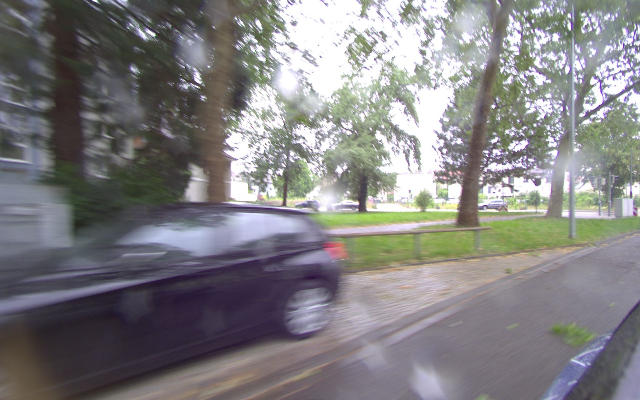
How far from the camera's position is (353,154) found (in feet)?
91.9

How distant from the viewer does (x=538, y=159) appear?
84.2 feet

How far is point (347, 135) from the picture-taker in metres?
37.4

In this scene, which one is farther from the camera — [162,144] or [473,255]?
[162,144]

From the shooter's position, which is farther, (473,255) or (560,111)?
(560,111)

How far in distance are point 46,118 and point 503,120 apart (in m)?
22.4

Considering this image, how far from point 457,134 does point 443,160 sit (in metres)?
3.05

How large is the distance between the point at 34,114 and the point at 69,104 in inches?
192

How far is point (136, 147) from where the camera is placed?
14.3 metres

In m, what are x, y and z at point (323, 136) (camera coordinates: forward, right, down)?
(34.74, 0.85, -6.03)

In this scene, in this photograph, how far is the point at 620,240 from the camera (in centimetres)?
1137

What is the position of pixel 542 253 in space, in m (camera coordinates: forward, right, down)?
(8.77, 6.02, 1.45)

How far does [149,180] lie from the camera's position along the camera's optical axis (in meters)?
9.53

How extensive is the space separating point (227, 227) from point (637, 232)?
17274mm

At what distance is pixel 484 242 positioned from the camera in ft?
31.0

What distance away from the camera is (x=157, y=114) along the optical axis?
35.6ft

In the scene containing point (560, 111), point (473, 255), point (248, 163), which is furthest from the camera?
point (248, 163)

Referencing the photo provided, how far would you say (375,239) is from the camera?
383 inches

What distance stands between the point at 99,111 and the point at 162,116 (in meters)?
5.97

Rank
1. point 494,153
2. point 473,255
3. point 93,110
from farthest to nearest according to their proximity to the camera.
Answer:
point 494,153
point 93,110
point 473,255

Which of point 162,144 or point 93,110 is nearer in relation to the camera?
point 162,144

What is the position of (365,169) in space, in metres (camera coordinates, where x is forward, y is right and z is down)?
(33.07, 5.02, -2.54)

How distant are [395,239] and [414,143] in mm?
32189
